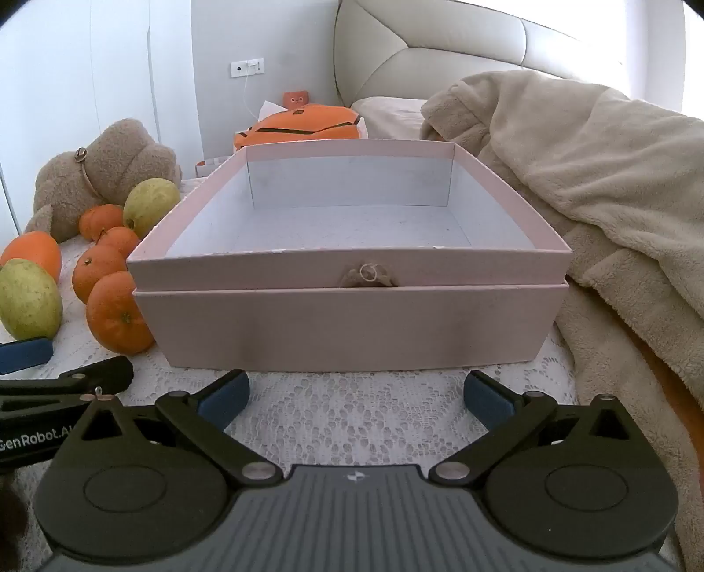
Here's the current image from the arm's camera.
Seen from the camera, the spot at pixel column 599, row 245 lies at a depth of 0.154 m.
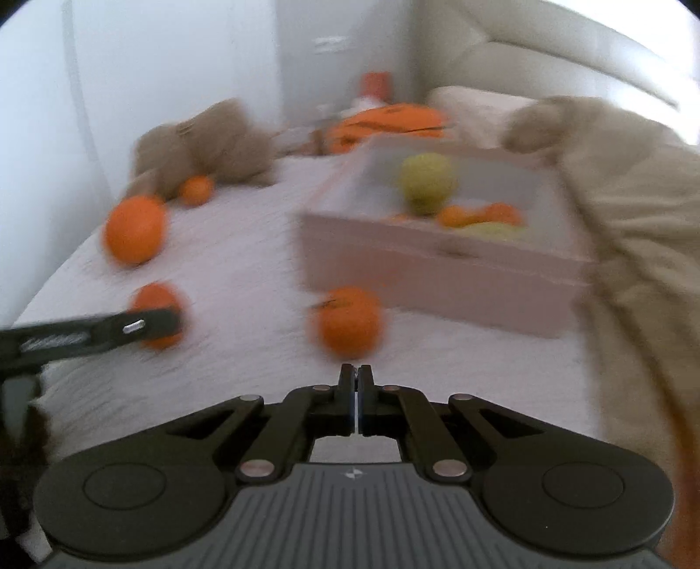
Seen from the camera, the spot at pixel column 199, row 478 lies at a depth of 0.049 m.
